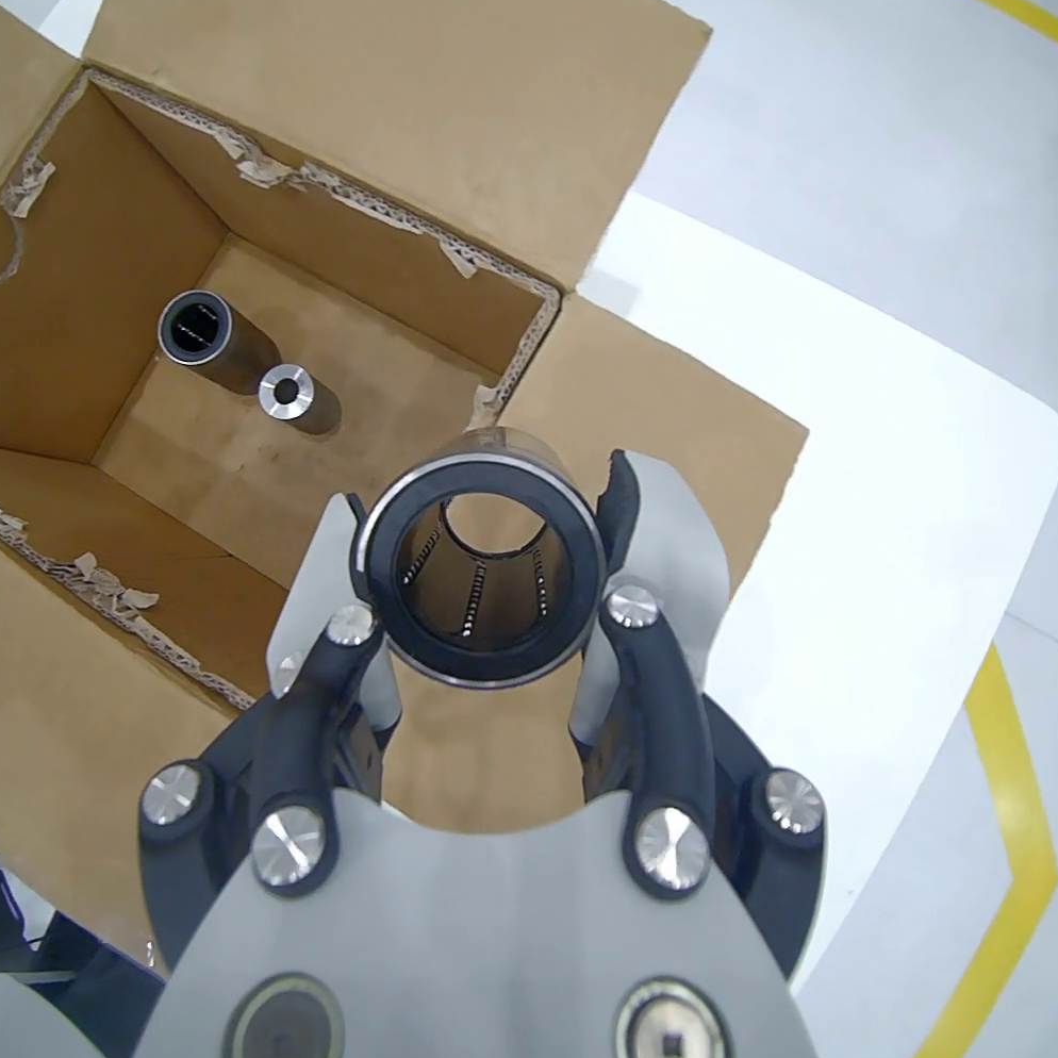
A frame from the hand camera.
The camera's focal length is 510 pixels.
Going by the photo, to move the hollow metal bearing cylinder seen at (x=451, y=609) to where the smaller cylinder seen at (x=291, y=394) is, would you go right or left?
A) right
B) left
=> B)
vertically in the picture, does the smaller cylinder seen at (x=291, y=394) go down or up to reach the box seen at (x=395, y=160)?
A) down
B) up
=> B)
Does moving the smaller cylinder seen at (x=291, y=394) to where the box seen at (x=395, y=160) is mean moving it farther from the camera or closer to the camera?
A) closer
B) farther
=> A)
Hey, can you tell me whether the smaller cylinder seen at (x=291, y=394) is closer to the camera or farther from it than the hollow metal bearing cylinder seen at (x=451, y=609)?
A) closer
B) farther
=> B)
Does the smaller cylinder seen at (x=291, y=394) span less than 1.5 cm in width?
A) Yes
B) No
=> B)
